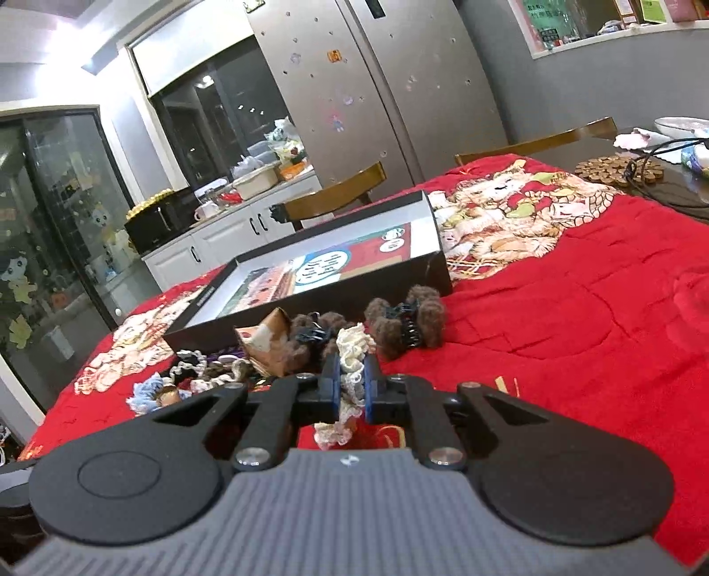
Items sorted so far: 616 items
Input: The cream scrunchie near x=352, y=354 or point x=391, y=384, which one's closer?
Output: Point x=391, y=384.
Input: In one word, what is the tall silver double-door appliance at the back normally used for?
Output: Refrigeration
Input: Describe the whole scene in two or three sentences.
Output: The view looks across a table covered in a red cloth with patterned cartoon sections, where a pile of scrunchies and hair ties lies in front of a shallow box with a black outside and white inside. Two black gripper fingers reach in from the bottom of the view. Behind the table are wooden chairs, white cabinets with a cluttered counter, dark windows and a large silver fridge.
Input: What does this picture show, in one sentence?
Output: A gripper is holding a cream scrunchie over a table with a red cloth, with more hair ties and a black-edged box nearby, in a kitchen.
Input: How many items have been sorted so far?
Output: 616 items
